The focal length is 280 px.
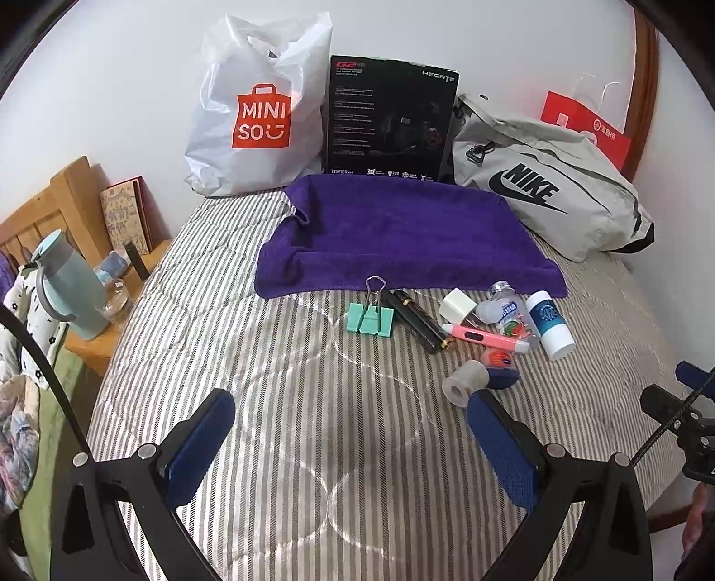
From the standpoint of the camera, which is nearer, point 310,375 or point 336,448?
point 336,448

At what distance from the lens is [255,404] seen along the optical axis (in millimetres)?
200

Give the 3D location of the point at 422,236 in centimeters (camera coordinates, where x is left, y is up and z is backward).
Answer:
(-8.8, 7.3, -36.6)

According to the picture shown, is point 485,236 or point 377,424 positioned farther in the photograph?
point 485,236

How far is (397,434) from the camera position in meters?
0.192

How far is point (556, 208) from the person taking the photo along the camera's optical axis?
35.5 cm

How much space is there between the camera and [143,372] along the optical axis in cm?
20.5

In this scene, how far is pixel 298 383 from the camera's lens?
0.219 m

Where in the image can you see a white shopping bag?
(261, 111)

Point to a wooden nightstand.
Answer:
(92, 346)

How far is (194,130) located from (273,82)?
15.6cm

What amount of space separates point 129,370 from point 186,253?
18.2cm

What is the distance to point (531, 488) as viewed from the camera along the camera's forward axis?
0.167 feet

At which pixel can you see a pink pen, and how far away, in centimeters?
(485, 337), 23.7 centimeters

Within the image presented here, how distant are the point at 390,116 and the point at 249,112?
226mm

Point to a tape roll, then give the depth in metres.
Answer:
[465, 384], 0.195 metres

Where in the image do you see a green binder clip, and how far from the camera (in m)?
(371, 316), 0.256 m

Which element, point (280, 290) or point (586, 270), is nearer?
point (280, 290)

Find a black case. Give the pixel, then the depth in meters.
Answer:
(420,321), 0.250 meters

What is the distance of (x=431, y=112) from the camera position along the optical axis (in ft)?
1.281

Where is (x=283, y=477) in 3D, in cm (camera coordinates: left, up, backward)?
(5.3, -13.4, -16.2)

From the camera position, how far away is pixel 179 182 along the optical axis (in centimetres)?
55.0

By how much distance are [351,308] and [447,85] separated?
0.403m
